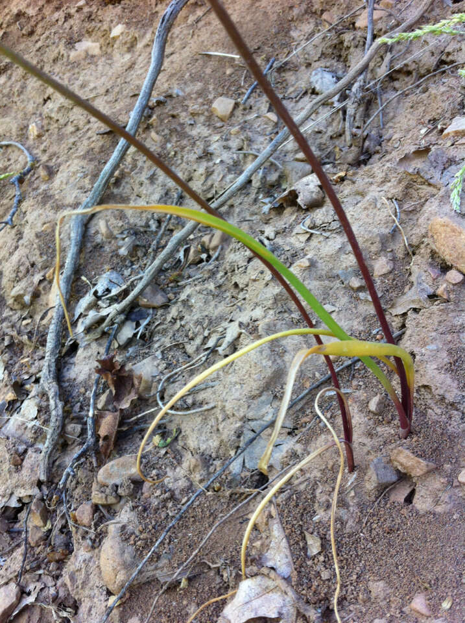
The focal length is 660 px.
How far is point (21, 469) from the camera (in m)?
0.37
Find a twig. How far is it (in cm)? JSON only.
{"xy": [89, 423], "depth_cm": 35.5}
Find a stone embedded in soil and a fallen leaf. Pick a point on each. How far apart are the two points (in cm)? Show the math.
Stone embedded in soil: at (410, 463), depth ≈ 27.9 cm
Fallen leaf: at (119, 381), depth ≈ 36.8 cm
Offset in the image plane ≈ 13.9 cm
Depth offset = 36.8 − 27.9 = 8.9 cm
Straight-line distance = √(offset in the image plane² + depth offset²) = √(13.9² + 8.9²) = 16.5 cm
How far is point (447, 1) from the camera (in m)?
0.43
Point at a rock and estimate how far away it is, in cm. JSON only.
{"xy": [122, 554], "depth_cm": 30.4}
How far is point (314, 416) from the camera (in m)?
0.32
